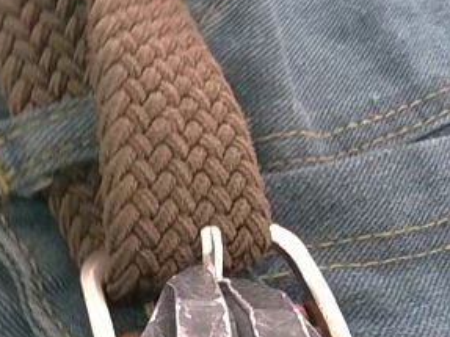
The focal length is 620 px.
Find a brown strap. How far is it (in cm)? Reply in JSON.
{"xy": [176, 155], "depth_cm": 10.2}
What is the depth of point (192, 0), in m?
0.141
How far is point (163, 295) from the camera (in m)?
0.091
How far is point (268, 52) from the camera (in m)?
0.140
